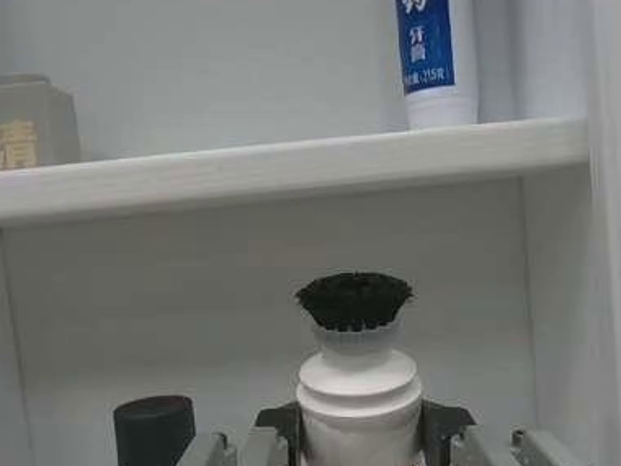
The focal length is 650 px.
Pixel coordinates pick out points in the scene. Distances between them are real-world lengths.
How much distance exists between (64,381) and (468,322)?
19.8 cm

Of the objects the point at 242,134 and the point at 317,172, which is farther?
the point at 242,134

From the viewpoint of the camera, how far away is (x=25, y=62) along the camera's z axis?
1.042ft

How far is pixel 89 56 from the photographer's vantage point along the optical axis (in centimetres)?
31.0

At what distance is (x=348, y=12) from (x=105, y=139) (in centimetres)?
13.1

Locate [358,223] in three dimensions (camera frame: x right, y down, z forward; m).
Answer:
(0.024, -0.004, 0.311)

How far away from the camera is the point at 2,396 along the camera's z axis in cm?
30.0

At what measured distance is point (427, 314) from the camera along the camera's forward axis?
1.021 feet

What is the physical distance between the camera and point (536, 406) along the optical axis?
0.309 metres

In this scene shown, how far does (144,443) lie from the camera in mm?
253

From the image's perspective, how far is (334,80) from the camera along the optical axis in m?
0.309

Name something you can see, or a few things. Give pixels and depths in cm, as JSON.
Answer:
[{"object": "small grey box", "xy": [22, 123], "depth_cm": 26.8}]

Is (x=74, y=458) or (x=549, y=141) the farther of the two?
(x=74, y=458)

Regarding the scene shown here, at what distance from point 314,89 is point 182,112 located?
0.065 metres

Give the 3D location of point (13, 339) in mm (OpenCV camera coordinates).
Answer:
(-147, 53, 320)

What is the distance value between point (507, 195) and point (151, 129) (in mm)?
176

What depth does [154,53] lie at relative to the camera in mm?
309
